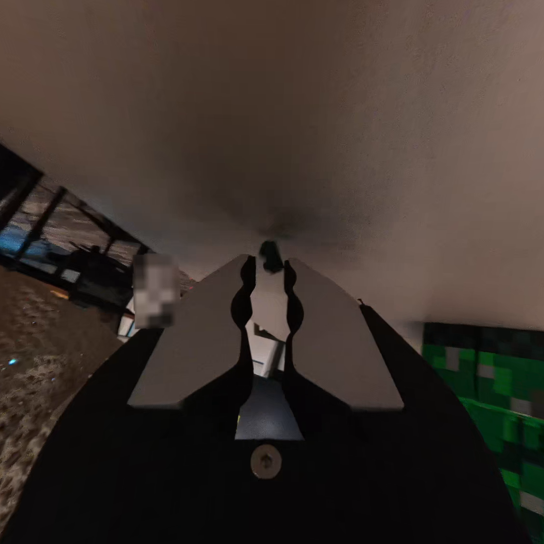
Between the surface at column 326, row 457 and the surface at column 121, row 540, the distance is 35 mm.
Comparing the surface at column 116, row 273 with the surface at column 326, row 457, the object at greater depth is the surface at column 116, row 273.
Looking through the camera, the surface at column 121, row 540 is about 39 mm away.
